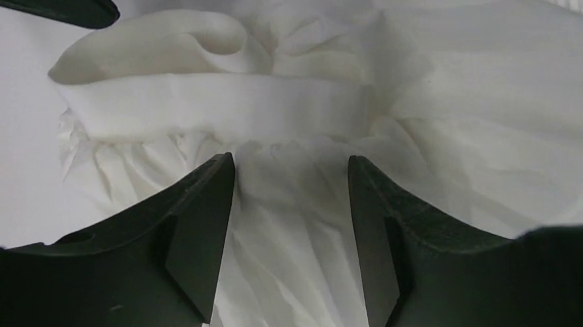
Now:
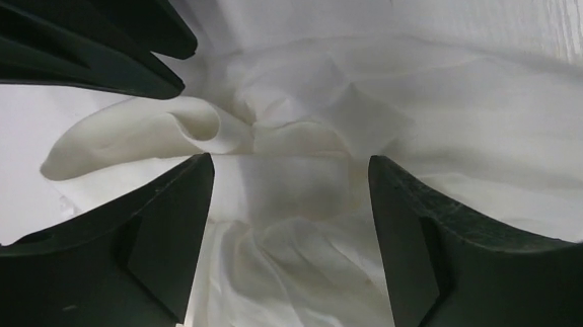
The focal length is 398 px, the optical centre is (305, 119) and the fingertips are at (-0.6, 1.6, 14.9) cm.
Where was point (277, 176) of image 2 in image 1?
[297, 98]
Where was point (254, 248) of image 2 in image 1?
[270, 162]
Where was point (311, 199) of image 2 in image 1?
[332, 120]
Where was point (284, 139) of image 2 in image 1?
[307, 59]
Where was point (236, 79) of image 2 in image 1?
out of view
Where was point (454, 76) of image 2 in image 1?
[482, 14]
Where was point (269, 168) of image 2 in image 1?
[288, 89]
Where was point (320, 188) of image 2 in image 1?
[342, 111]
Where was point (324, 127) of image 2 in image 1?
[349, 50]
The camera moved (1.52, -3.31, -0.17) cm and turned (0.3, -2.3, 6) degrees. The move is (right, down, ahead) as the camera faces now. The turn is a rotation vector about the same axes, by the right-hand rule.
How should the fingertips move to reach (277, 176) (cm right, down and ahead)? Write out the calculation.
In image 1: (297, 98)
Lens distortion: small
With the camera's turn undone = (297, 98) rotated by (-0.3, 2.3, -6) degrees = (311, 100)
Parallax in y = 100 - 176 = -76 px
Pixels from centre = 100 - 119 = -19 px
Depth = (focal length * move down - pixels from centre * move ahead) / parallax = (398 * (-3.31) - (-19) * (-0.17)) / (-76) = (-1317.38 - 3.23) / (-76) = -1320.61 / (-76) = 17.4 cm
Right of the camera = (x - centre x) * depth / focal length = (277 - 305) * 17.4 / 398 = -1.2 cm
Down from the camera = (y - centre y) * depth / focal length = (176 - 119) * 17.4 / 398 = 2.5 cm
From the fingertips = (right, down, depth) - fingertips = (-1.2, 2.5, 17.4) - (-0.6, 1.6, 14.9) = (-0.6, 0.9, 2.5) cm
Between the fingers? no
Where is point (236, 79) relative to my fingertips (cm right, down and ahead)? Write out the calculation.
In image 1: out of view, so can't triangulate
Estimated depth ~ 20.1 cm
Right of the camera = (x - centre x) * depth / focal length = (236 - 305) * 20.1 / 398 = -3.5 cm
Down from the camera = (y - centre y) * depth / focal length = (79 - 119) * 20.1 / 398 = -2.0 cm
From the fingertips = (right, down, depth) - fingertips = (-3.5, -2.0, 20.1) - (-0.6, 1.6, 14.9) = (-2.9, -3.6, 5.2) cm
Between the fingers? no
